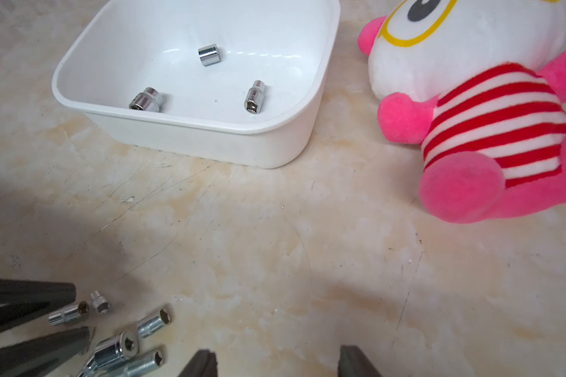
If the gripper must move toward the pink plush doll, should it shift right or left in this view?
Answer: right
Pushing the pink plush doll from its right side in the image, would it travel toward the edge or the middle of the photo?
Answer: the middle
